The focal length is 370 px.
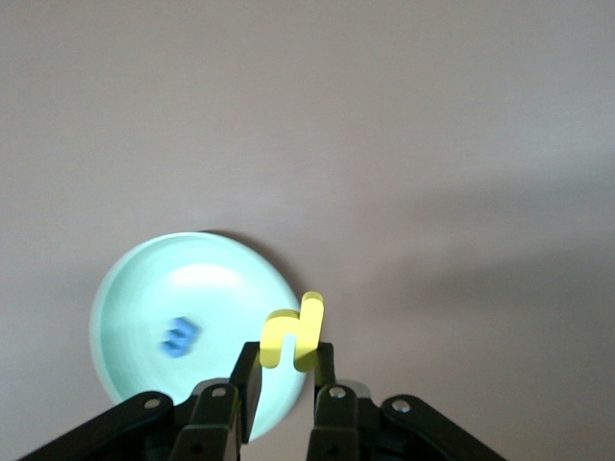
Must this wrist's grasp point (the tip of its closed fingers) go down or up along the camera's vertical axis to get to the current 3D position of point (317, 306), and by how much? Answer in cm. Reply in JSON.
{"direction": "up", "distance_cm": 3.4}

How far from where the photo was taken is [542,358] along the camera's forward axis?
31.0cm

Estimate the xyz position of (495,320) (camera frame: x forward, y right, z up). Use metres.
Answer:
(0.314, 0.157, -0.073)

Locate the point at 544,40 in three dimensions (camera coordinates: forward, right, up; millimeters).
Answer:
(292, 185, 153)

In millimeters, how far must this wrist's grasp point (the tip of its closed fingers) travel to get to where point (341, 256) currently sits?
176

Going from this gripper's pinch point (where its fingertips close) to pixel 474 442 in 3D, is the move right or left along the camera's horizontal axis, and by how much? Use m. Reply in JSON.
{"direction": "right", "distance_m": 0.052}

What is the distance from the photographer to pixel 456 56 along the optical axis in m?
0.303

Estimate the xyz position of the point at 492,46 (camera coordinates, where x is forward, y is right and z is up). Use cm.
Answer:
(29.9, 14.7, 15.2)

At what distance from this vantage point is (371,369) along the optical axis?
334 mm

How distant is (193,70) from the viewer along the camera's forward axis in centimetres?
33.9

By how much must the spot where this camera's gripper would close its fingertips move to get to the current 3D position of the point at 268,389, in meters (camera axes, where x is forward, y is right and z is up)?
(0.175, -0.028, -0.080)

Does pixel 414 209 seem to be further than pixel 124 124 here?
No

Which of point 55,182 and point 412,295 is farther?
point 55,182

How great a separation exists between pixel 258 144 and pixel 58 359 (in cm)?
30.7

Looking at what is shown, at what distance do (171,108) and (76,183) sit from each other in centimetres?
12.5

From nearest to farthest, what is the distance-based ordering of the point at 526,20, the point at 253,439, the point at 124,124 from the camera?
the point at 526,20 → the point at 253,439 → the point at 124,124

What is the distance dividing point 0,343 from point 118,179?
22.6cm

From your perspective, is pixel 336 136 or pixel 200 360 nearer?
pixel 336 136

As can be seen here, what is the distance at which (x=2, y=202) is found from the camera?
0.381m

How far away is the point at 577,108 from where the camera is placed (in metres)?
0.292

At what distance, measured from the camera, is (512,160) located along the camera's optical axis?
0.302 m

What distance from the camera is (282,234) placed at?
33.8 cm

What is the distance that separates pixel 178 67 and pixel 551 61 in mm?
317

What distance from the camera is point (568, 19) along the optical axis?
0.289 m

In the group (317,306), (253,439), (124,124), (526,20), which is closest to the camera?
(317,306)

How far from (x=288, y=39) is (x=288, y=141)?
0.289 ft

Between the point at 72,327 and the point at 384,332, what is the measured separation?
1.032ft
